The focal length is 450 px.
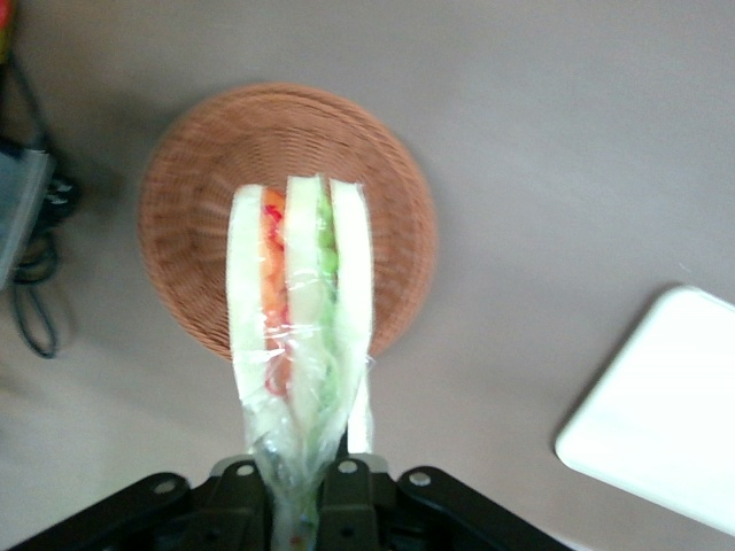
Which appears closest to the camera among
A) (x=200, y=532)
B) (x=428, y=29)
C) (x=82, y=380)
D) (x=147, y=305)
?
(x=200, y=532)

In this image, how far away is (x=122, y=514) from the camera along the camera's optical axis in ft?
0.315

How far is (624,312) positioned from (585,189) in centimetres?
15.3

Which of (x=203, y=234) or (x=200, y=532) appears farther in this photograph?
(x=203, y=234)

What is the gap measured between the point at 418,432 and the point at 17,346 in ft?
1.669

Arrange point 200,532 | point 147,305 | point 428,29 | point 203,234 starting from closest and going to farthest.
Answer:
point 200,532, point 428,29, point 203,234, point 147,305

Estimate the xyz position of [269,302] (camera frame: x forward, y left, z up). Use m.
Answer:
(0.133, 0.030, -0.006)

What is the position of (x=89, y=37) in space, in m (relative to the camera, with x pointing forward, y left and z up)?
(0.432, 0.275, 0.238)

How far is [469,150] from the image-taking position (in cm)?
45.6

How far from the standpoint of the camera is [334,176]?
1.489ft

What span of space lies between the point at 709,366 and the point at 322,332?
576 mm

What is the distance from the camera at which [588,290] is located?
50.0 cm

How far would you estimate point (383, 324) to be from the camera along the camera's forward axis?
1.519 ft

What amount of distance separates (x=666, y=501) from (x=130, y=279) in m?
0.737

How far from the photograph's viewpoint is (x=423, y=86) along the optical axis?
0.438m

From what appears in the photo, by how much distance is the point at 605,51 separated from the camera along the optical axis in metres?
0.423

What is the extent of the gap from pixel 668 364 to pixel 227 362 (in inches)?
20.75

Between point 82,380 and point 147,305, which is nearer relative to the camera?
point 147,305

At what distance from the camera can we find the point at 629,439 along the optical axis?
558mm

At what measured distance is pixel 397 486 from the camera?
0.361 ft

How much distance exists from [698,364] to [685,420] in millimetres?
79

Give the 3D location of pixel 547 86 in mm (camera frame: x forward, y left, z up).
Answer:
(435, -173, 191)

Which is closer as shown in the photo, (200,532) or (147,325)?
(200,532)
